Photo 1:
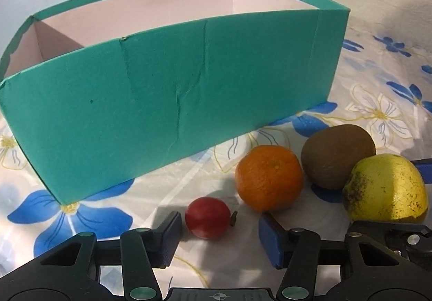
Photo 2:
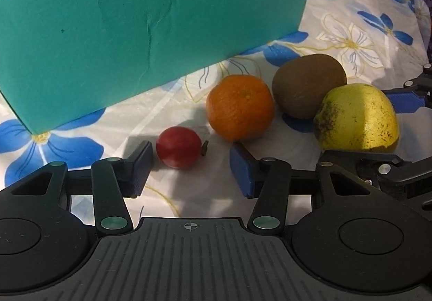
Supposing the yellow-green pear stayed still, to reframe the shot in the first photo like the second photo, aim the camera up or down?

down

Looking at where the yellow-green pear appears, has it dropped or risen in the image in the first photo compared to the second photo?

dropped

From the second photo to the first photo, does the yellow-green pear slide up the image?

no

